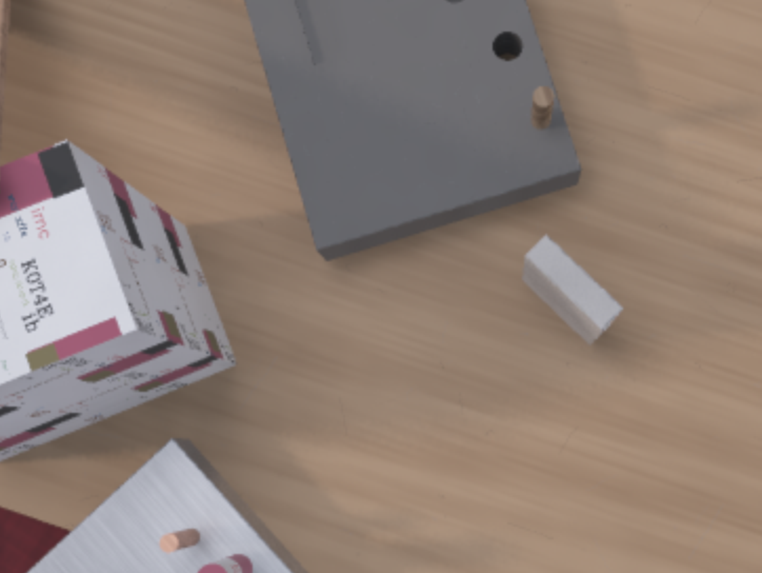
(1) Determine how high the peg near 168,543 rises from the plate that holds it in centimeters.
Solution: ~3.4 cm.
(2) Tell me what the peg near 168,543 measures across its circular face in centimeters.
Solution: ~0.7 cm.
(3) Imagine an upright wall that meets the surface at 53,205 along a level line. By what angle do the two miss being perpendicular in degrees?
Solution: ~0°.
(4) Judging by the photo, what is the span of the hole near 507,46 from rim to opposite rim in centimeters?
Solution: ~1.2 cm.
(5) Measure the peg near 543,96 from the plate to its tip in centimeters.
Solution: ~3.4 cm.
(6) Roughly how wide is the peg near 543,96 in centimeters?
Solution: ~0.8 cm.
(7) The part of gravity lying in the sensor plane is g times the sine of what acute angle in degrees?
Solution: ~9°.
